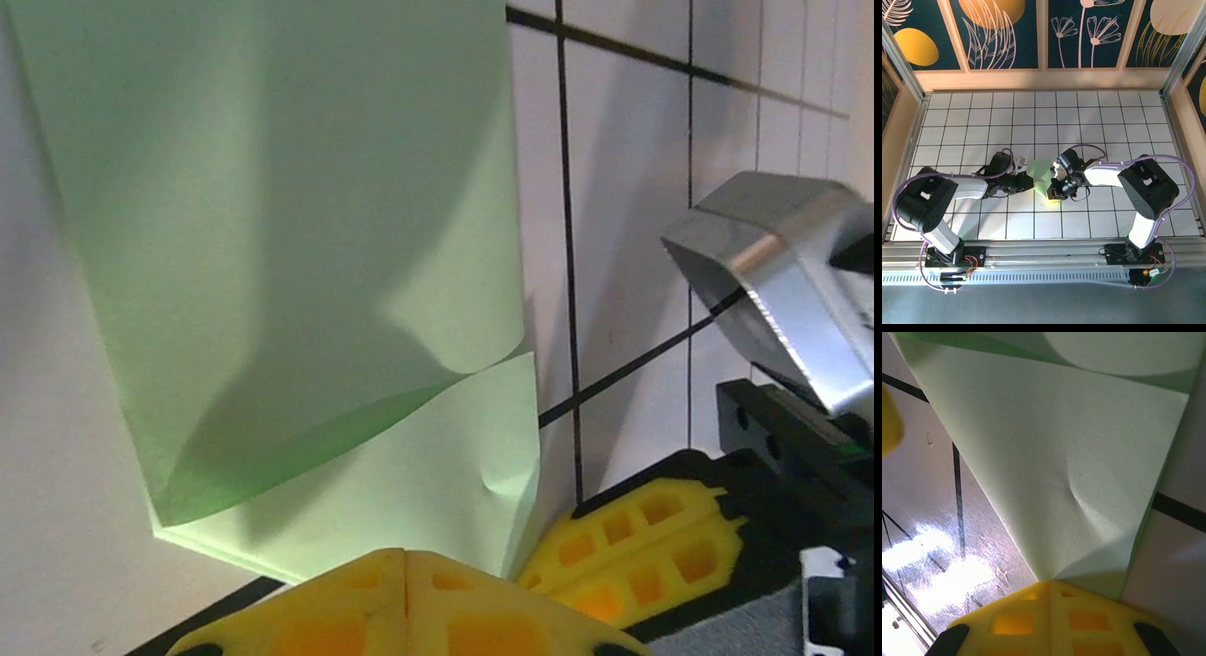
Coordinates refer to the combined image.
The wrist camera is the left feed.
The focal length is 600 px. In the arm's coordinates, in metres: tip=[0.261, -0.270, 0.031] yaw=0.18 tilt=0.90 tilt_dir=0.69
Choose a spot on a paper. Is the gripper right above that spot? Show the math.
Paper: pixel (304, 271)
Spot straight below the gripper: (318, 549)
Offset right in the picture ≈ -0.003 m
Offset up in the picture ≈ 0.049 m
Picture right, in the arm's axes = (cos(yaw), sin(yaw)) = (cos(0.18), sin(0.18)) = (0.984, 0.179)
Picture up, in the arm's axes = (-sin(yaw), cos(yaw)) = (-0.179, 0.984)
Move = offset right × picture right + offset up × picture up = -0.003 × (0.984, 0.179) + 0.049 × (-0.179, 0.984) = (-0.012, 0.048) m
Target = tip + move = (0.261, -0.270) + (-0.012, 0.048) = (0.249, -0.222) m
Length of the move = √((-0.012)² + 0.048²) = 0.049 m
Lined up (within 0.02 m)? 0.049 ≥ 0.02, so no
